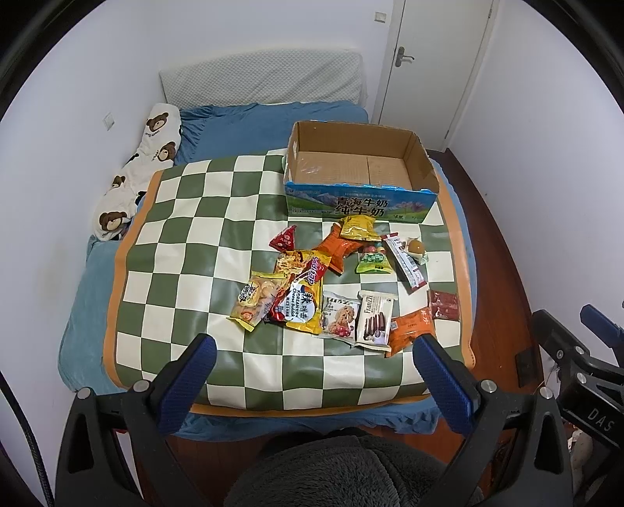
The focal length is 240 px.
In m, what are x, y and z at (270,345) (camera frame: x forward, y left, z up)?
(0.440, 0.084, -0.155)

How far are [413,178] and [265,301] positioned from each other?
0.496 meters

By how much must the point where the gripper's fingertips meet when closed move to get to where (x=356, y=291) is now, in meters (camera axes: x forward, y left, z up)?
(0.356, -0.086, -0.020)

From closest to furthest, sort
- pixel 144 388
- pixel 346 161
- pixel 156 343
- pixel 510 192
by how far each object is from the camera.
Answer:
pixel 144 388, pixel 156 343, pixel 346 161, pixel 510 192

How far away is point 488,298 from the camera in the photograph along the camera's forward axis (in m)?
1.349

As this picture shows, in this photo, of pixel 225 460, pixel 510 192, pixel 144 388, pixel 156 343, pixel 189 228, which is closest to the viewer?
pixel 144 388

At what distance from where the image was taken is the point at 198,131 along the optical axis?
1.289 m

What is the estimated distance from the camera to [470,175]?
185.2 cm

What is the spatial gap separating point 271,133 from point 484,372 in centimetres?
200.2

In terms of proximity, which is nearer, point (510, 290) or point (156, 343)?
point (156, 343)

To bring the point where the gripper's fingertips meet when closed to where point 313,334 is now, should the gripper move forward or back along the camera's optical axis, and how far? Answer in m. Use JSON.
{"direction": "forward", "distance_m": 0.320}

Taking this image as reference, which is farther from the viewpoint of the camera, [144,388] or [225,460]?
[225,460]

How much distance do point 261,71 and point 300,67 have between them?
0.283 metres

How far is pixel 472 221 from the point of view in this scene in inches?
65.09

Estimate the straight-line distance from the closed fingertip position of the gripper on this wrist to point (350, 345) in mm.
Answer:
342

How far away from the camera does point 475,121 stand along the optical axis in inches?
60.17

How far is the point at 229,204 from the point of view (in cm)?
55.3

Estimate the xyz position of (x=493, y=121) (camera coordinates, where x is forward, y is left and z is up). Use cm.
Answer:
(131.3, -151.3, 121.1)

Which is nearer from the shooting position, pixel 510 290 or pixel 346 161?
pixel 346 161

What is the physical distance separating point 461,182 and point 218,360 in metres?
2.376

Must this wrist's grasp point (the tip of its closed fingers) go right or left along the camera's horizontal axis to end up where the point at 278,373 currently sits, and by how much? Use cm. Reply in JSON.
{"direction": "left", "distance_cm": 6.9}

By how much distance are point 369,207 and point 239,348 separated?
0.401m

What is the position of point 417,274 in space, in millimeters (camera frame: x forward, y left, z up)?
(490, -226, -21)

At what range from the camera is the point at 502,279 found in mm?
1422

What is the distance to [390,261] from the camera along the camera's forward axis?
19.90 inches

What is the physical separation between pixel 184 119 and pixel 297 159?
1.428 meters

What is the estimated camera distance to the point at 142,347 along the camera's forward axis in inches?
15.47
